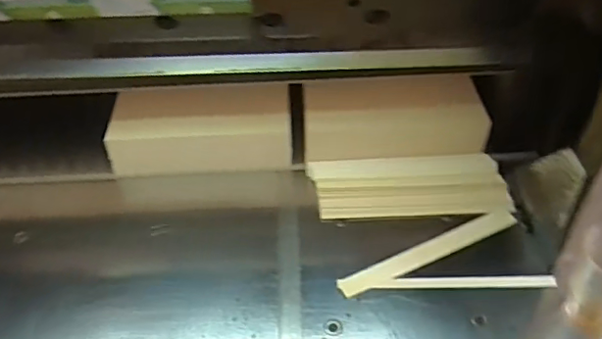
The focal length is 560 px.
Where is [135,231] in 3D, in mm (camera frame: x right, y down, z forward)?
(-185, 70, 630)

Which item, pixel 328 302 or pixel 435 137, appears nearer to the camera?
pixel 328 302

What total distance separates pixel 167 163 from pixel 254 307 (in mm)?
239

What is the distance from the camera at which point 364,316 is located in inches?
21.25

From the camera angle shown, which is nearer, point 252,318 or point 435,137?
point 252,318

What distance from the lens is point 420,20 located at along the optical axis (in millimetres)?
536

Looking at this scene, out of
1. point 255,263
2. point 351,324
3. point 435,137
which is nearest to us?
point 351,324

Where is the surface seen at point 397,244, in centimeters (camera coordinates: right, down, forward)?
(10.3, 8.0, 60.1)

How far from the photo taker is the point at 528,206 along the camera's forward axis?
2.012 ft

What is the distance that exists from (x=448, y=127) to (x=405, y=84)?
7.3cm

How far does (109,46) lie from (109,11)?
0.282 ft

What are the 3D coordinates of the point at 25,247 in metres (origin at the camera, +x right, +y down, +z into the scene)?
(-0.297, 0.084, 0.609)

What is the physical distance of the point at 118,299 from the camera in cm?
57.5

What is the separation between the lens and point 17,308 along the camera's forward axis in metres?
0.573

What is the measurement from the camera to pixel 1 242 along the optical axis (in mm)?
610

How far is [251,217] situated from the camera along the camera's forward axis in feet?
2.087

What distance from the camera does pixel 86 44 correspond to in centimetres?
56.3

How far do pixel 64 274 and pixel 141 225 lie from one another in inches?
3.70

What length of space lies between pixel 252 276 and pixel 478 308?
22.5 cm

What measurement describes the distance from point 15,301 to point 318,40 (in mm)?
406

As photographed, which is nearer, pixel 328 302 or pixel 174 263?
pixel 328 302

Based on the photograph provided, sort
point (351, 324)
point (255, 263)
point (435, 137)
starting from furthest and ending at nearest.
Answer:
point (435, 137), point (255, 263), point (351, 324)

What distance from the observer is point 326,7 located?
513 mm
